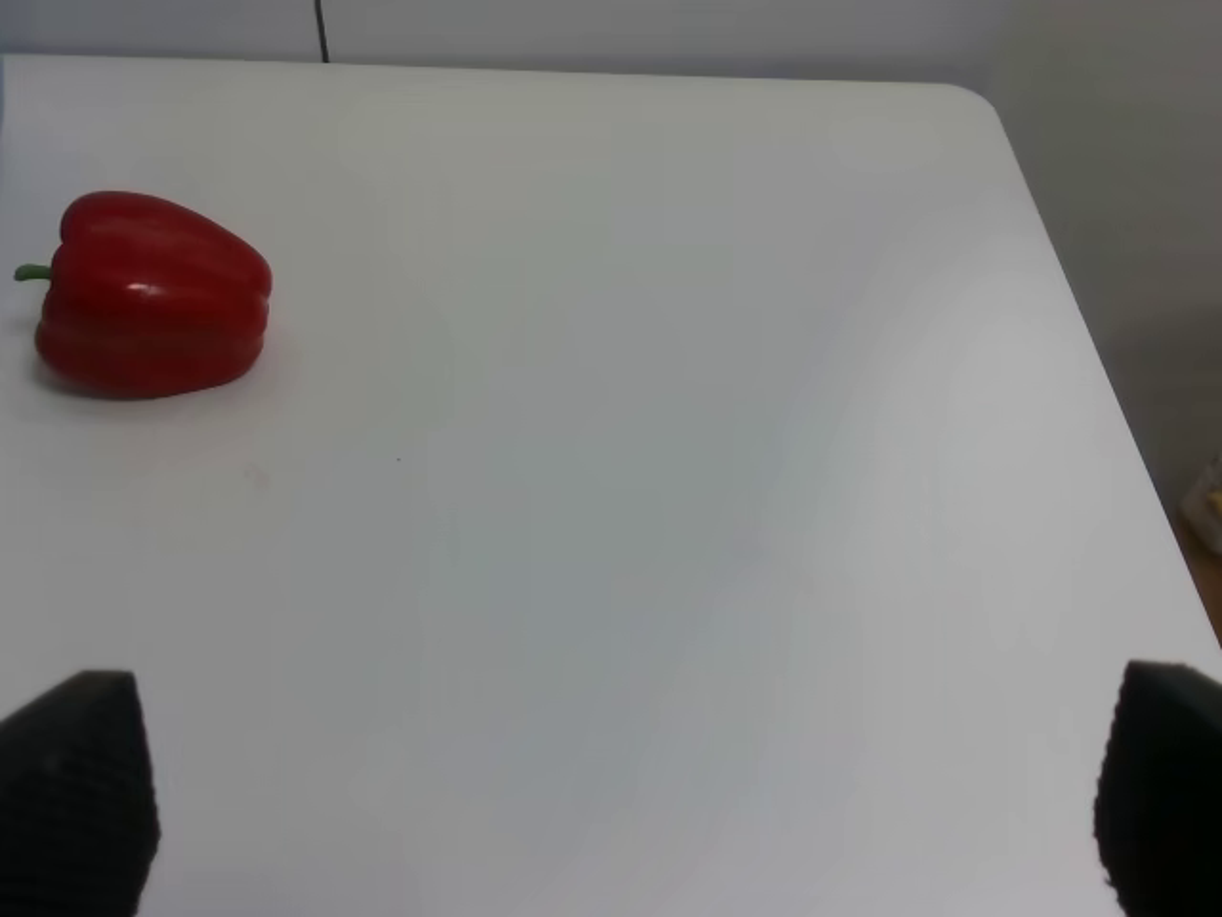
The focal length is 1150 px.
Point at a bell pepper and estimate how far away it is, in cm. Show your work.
Position in the image: (155, 295)
Edges: (123, 397), (159, 198)
Size in pixels = √((159 − 123)² + (397 − 198)²) = 202 px
Physical size ≈ 8.3 cm
Distance from the camera = focal length × physical size / size in pixels = 1150 × 8.3 / 202 = 47.3 cm
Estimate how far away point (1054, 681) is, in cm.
43.7
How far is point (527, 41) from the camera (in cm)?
66.5
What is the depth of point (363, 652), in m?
0.427
